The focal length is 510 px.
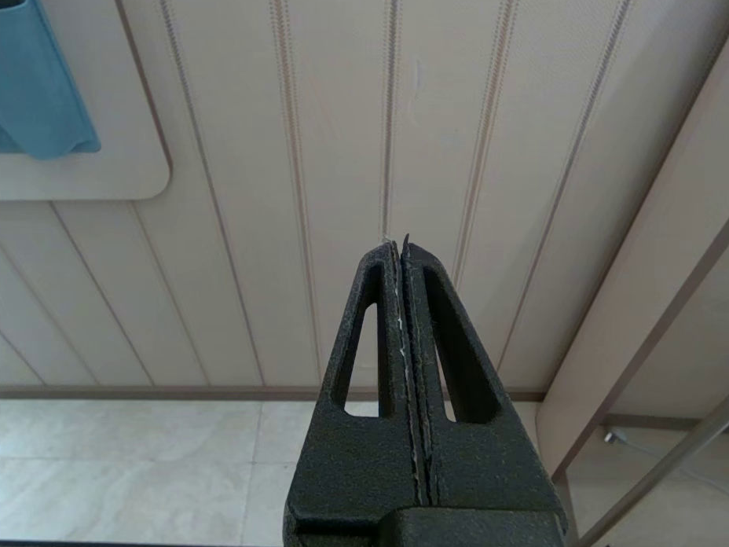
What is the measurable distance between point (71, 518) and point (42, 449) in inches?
6.84

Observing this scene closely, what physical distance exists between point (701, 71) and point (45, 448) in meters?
1.290

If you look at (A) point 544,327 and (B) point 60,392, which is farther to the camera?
(B) point 60,392

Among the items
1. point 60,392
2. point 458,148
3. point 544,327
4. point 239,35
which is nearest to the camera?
point 239,35

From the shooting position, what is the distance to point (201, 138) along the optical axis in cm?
66.8

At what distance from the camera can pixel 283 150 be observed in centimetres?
68.4

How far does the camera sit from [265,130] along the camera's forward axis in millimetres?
662

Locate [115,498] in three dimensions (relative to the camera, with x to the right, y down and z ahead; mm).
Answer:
(-482, 436, 977)

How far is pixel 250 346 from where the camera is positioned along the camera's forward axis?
1.003m

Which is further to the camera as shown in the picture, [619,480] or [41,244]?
[619,480]

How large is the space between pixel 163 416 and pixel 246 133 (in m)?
0.700

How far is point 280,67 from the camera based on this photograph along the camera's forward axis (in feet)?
1.979

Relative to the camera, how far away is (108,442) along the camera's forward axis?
1049 millimetres

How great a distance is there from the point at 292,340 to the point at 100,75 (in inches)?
22.23

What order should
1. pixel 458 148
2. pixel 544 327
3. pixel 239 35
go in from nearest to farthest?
1. pixel 239 35
2. pixel 458 148
3. pixel 544 327

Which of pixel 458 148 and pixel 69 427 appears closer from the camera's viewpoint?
pixel 458 148

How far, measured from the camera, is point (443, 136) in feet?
2.199

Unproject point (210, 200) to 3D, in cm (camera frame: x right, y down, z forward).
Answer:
(-22.3, -10.5, 74.2)

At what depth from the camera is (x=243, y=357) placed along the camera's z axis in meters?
1.029

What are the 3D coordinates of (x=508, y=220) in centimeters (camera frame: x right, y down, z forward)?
(21.4, -7.9, 77.2)

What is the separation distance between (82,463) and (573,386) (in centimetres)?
97.0

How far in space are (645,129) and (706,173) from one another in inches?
4.37

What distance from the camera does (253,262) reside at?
835 mm
